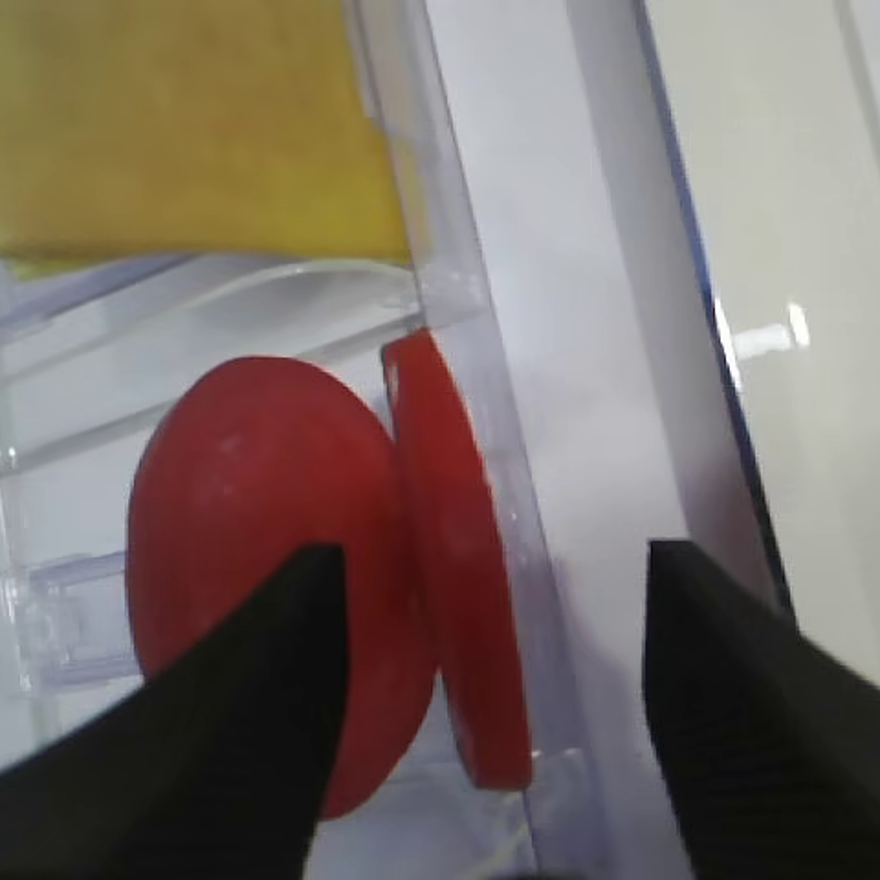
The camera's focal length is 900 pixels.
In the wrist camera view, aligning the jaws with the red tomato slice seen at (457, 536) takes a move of 0.006 m left and 0.000 m up.
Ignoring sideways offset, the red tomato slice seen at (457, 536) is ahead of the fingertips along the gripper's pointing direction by 0.018 m.
